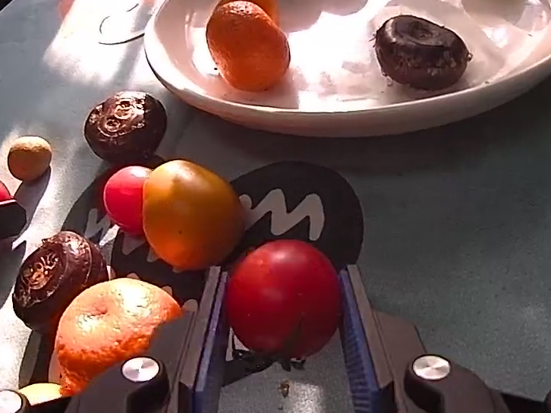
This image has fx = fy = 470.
The answer for where the larger red tomato at column 283, row 307 is vertically in the image relative to the white oval plate at column 544, row 63 is down.
The side of the image the yellow-orange fruit at column 188, row 213 must move toward to reach the larger red tomato at column 283, row 307 is the right.
In the image, the white oval plate at column 544, row 63 is, relative to the yellow-orange fruit at column 188, row 213, on the right.
Pushing the larger red tomato at column 283, row 307 to the white oval plate at column 544, row 63 moves it, in depth from the camera, farther
Against the larger red tomato at column 283, row 307, in depth from the camera, the yellow-orange fruit at column 188, row 213 is farther.
Along the image's vertical axis, the white oval plate at column 544, row 63 is displaced from the yellow-orange fruit at column 188, row 213 in this direction: up.
